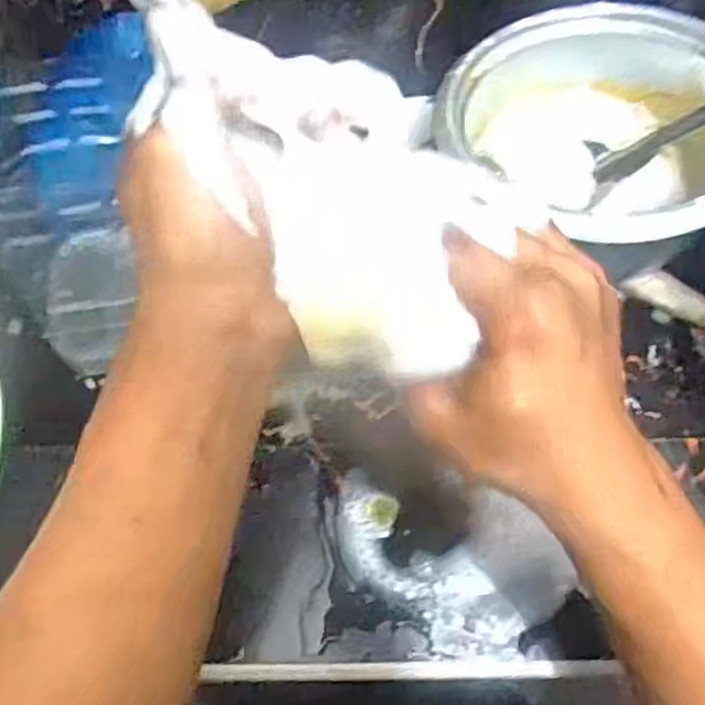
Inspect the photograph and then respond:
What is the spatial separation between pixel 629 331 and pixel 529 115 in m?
0.202

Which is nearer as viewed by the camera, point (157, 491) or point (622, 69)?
point (157, 491)

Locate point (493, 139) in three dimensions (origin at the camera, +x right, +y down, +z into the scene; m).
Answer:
(0.115, -0.174, 0.614)

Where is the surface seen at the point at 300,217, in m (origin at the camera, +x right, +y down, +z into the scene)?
(-0.018, -0.046, 0.256)

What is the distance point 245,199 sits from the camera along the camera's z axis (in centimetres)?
23.1

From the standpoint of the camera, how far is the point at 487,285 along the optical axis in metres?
0.232

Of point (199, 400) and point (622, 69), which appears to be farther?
point (622, 69)

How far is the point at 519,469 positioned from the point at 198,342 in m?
0.114

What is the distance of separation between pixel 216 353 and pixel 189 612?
0.334ft

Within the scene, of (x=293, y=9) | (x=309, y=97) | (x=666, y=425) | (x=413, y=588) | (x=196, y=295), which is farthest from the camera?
(x=293, y=9)

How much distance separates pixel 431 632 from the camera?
1.297ft

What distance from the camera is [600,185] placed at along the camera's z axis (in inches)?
22.65

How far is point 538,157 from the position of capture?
60.1 centimetres

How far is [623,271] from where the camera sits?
1.801ft

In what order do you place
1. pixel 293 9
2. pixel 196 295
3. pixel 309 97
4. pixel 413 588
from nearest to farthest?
pixel 196 295 < pixel 309 97 < pixel 413 588 < pixel 293 9

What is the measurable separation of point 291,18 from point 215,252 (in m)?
0.409

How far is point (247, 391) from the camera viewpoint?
10.28 inches

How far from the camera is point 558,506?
0.254 m

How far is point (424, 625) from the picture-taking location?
39.6 centimetres

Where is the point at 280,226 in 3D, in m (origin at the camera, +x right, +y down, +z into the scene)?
(-0.025, -0.043, 0.255)

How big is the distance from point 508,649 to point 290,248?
0.835 ft

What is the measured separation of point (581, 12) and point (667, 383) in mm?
281

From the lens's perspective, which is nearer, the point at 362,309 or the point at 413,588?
the point at 362,309
